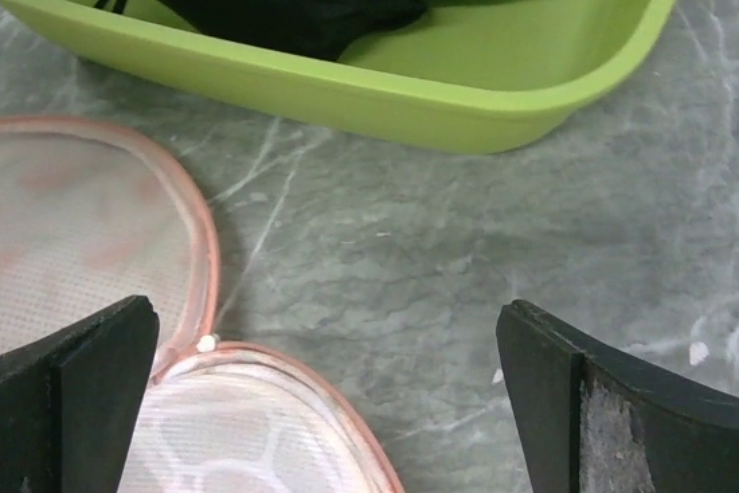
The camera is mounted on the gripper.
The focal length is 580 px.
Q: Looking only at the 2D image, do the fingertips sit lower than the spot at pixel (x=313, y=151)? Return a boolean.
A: True
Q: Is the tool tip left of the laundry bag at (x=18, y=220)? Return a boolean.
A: False
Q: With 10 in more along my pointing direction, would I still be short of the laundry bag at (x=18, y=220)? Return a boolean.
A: False
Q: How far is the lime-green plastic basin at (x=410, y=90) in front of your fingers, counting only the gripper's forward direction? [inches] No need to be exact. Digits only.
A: 4
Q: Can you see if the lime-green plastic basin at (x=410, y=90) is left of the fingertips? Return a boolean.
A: False
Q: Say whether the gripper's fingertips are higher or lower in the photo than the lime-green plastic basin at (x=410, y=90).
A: Lower
